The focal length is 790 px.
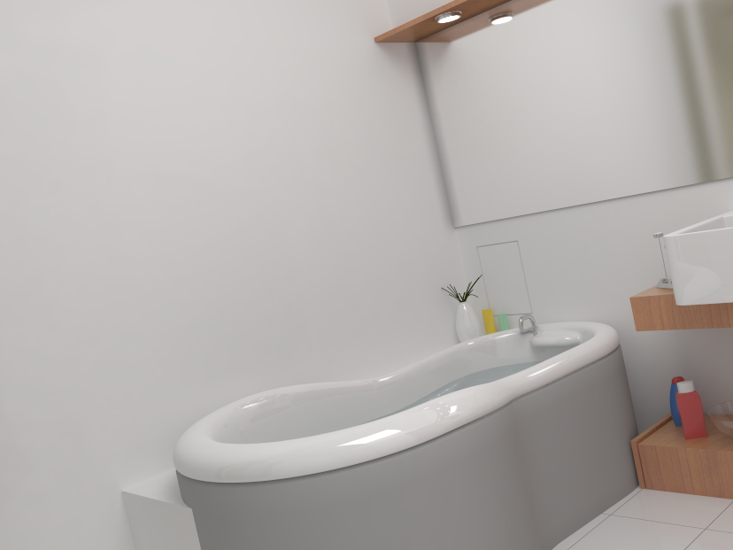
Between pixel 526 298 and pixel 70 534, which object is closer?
pixel 70 534

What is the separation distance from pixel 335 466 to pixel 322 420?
0.91m

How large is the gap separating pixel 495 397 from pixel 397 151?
5.03 ft

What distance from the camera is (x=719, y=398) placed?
2951 mm

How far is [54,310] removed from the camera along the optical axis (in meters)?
2.44

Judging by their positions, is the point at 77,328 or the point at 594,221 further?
the point at 594,221

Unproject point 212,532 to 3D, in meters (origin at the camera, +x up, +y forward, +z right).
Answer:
(-0.69, 2.12, -0.41)

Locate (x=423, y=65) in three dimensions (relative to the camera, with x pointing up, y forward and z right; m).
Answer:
(0.98, 3.64, 0.27)

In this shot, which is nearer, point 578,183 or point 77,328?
point 77,328

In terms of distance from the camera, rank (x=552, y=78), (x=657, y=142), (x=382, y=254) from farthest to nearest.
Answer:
1. (x=382, y=254)
2. (x=552, y=78)
3. (x=657, y=142)

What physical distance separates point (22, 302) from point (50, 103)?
64 centimetres

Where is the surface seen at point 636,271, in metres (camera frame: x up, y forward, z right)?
(0.01, 3.09, 1.07)

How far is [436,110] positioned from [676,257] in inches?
61.9

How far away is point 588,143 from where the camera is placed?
3113 mm

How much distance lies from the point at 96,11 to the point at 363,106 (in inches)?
46.8

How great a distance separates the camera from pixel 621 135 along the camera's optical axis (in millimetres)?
3006

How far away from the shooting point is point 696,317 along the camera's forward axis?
8.44ft

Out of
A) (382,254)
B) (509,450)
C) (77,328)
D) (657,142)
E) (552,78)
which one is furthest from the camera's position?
(382,254)

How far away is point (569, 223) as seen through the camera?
3262 mm

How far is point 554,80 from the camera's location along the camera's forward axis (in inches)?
125

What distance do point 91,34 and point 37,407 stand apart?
1.22m

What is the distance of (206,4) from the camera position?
2.91 metres

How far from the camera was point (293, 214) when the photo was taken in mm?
3089
